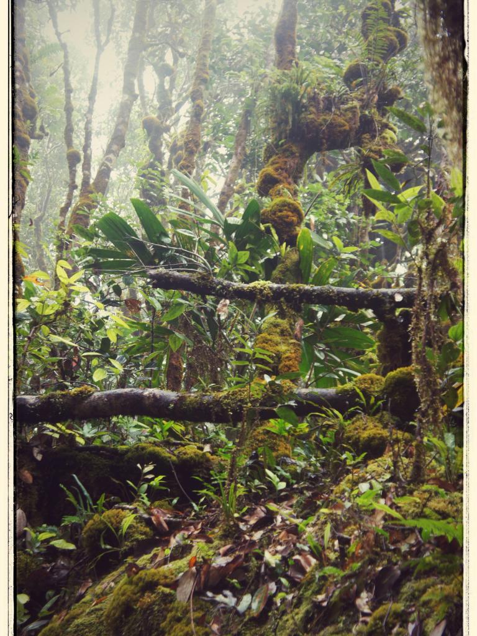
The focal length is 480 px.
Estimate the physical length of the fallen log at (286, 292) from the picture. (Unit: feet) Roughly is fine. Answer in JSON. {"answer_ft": 5}
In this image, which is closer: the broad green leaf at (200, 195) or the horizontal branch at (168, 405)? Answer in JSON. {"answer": "horizontal branch"}
